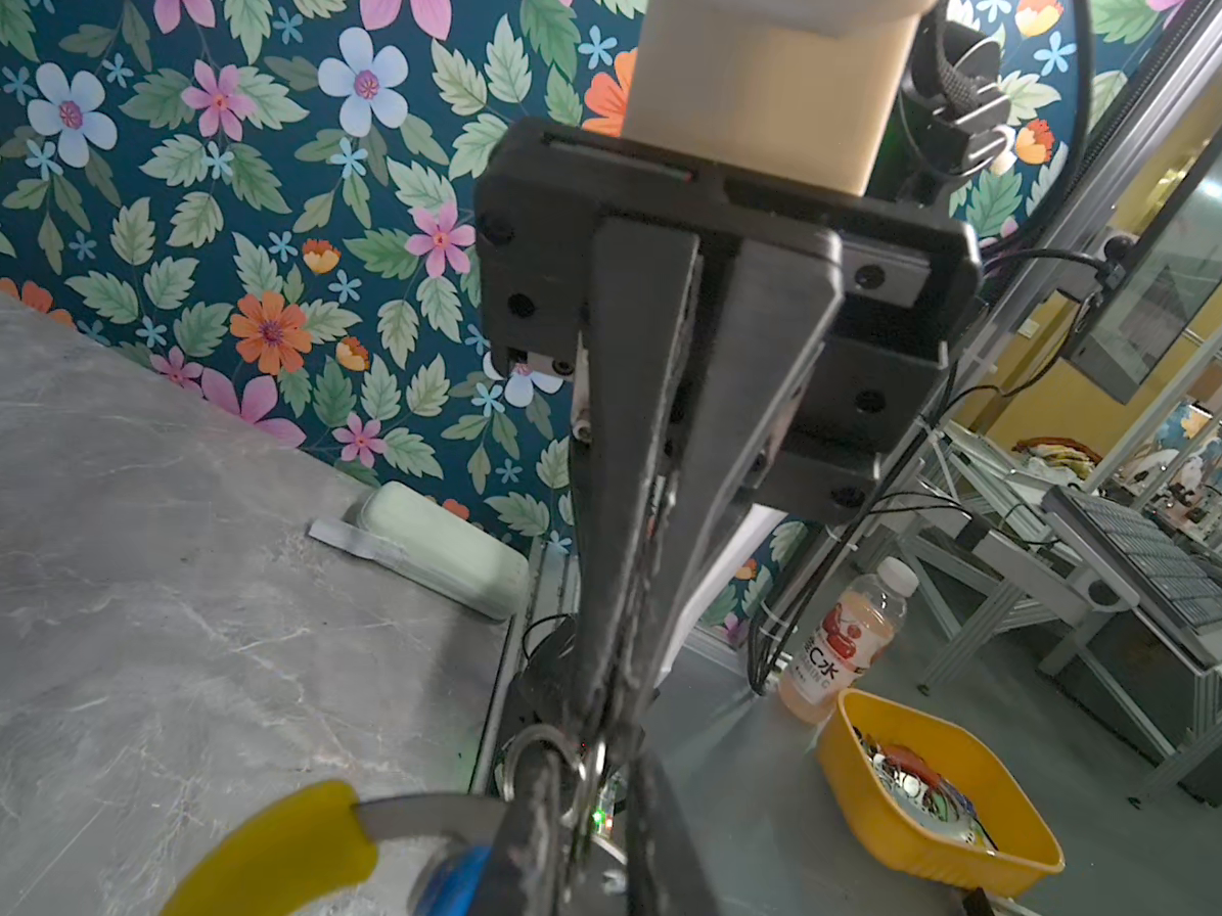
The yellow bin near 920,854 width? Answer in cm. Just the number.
25.8
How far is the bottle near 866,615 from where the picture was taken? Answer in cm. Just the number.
72.7
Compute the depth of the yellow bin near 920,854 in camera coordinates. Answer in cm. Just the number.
63.7
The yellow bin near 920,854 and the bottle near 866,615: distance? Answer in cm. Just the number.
20.3
